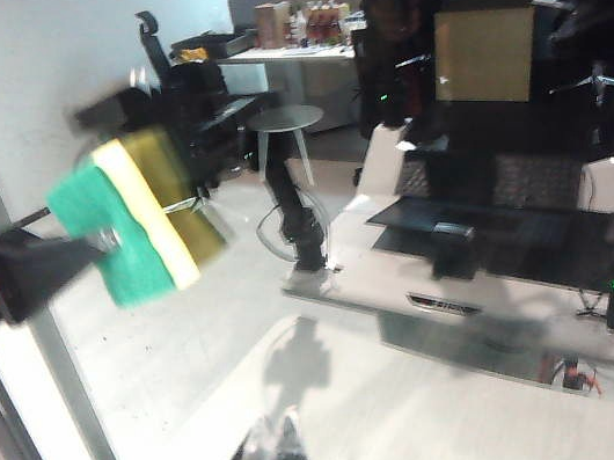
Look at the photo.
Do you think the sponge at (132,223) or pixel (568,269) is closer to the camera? The sponge at (132,223)
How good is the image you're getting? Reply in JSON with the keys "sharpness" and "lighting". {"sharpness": "blurry in places", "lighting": "bright, with strong reflections and dark areas"}
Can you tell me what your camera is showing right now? I see a tilted, glossy view of an indoor workspace with a gripper near a green and yellow sponge, and a stool, a black chair and a cluttered table in the background.
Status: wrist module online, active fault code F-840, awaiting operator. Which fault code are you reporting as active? Fault code F-840
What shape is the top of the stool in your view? The stool's top is round.
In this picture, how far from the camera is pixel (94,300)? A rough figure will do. 259cm
